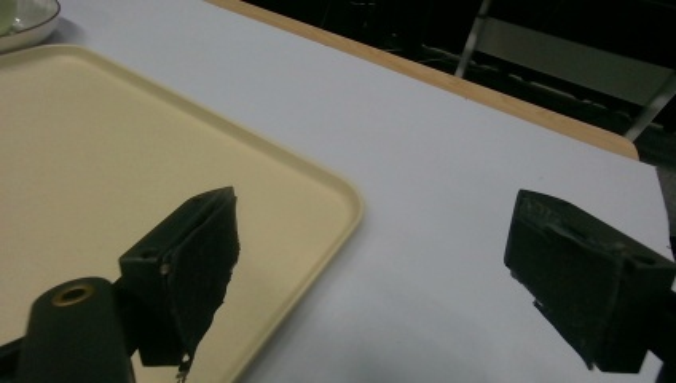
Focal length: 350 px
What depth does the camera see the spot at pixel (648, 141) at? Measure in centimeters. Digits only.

171.6

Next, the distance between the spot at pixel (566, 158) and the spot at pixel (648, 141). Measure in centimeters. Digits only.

191.3

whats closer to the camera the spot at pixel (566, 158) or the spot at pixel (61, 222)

spot at pixel (61, 222)

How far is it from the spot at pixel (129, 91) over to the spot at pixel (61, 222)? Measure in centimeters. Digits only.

16.3

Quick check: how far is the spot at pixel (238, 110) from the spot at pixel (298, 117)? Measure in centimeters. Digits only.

5.9

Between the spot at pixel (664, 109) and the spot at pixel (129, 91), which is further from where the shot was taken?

spot at pixel (664, 109)

